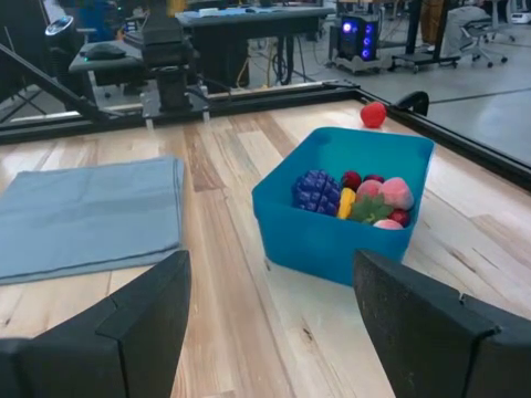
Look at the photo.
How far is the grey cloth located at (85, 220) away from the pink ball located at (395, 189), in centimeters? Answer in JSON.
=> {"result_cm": 32.6}
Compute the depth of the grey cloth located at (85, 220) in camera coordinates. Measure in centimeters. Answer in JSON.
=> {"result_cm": 39.9}
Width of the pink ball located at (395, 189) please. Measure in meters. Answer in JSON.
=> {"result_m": 0.026}
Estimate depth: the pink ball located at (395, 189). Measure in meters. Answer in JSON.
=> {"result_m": 0.338}
